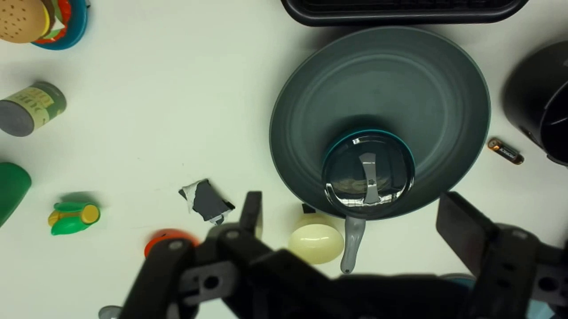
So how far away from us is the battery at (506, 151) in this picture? Approximately 41.8 centimetres.
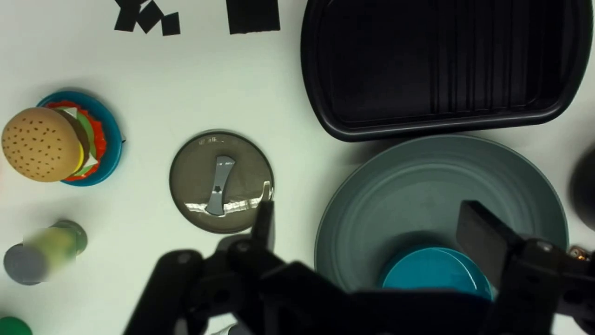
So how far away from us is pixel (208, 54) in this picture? Approximately 34.0 centimetres.
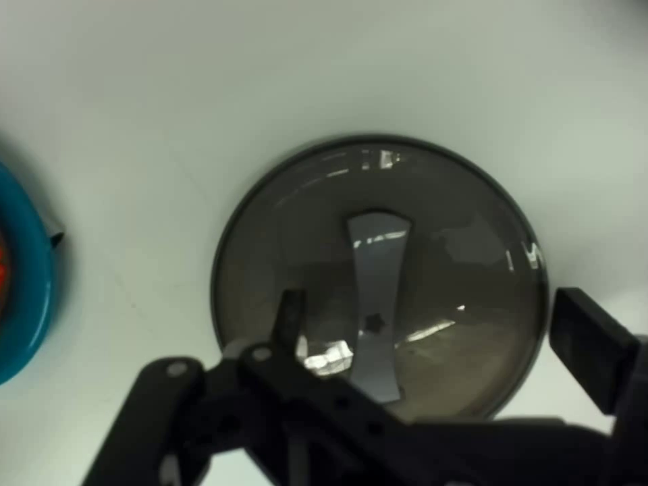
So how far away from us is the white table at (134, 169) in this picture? Approximately 17.0 centimetres.
